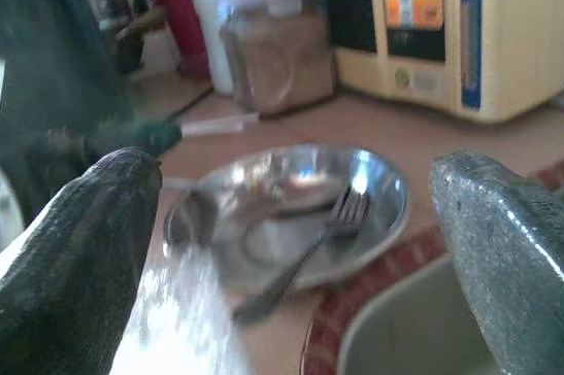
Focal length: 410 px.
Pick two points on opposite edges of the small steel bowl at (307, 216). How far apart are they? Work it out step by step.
Actual span ≈ 15.4 cm
Edges: (165, 222), (409, 212)
Span in pixels = sqrt((409 - 165)^2 + (222 - 212)^2) = 244 px
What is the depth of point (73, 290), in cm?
6.1
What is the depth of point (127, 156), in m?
0.09
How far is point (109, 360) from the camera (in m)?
0.07
